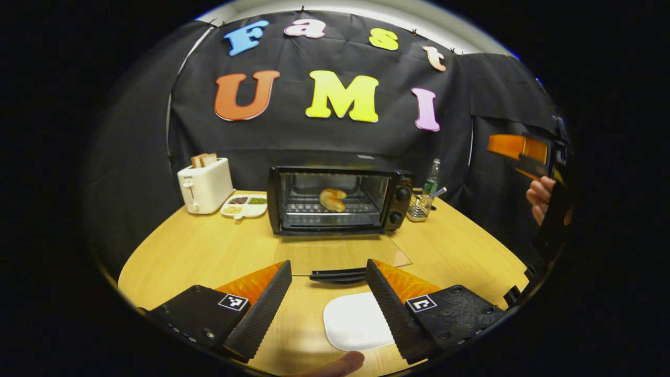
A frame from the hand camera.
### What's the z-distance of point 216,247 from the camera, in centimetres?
Roughly 29.5 cm from the viewpoint.

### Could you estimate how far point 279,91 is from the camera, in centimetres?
Somewhere near 58.2 cm.

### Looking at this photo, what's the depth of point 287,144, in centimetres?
I'd say 67.3 cm.

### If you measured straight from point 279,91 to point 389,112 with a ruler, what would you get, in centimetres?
About 52.7 cm, straight-line.

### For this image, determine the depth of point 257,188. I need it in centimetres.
The depth is 70.5 cm.

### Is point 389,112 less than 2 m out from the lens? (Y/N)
Y

